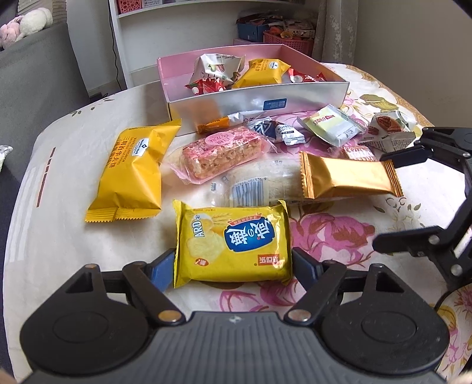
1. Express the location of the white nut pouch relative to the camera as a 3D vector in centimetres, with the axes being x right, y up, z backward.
(-2.5, 19.5, -27.7)
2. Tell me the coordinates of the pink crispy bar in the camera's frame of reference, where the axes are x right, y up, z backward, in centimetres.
(-1.0, 4.0, -19.0)
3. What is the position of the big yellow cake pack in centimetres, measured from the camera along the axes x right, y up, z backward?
(-7.9, 2.0, -15.8)
